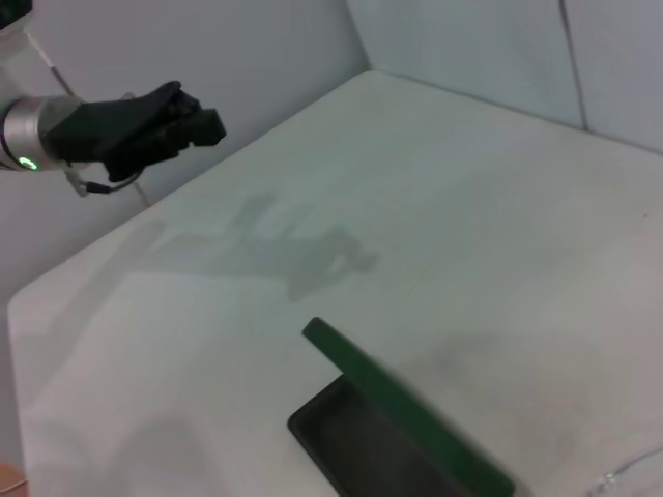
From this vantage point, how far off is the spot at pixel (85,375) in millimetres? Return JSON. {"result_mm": 613}
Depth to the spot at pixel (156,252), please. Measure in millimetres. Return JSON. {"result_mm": 731}
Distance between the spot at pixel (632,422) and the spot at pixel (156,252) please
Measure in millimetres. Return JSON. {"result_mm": 532}
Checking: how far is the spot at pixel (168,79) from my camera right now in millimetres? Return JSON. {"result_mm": 797}
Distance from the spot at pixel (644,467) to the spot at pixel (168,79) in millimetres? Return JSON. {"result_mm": 677}
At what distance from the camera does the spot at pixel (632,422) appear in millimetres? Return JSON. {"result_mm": 382}
